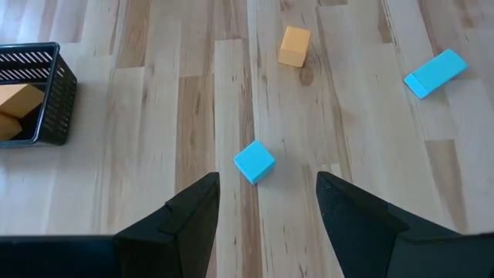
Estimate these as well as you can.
**Tell me whether the orange cube at column 294, row 46 is left or right of the end effector.**
right

**Please report the distance between the lens and the orange cube at column 294, row 46. Answer in inches.**
10.8 inches

**Along the direction of approach, how far does the blue cube at column 253, row 161 lie ahead of the tips in inches?**
4.9 inches

**Am I supposed to move up or down in my camera frame to point at the orange cube at column 294, row 46?**
up

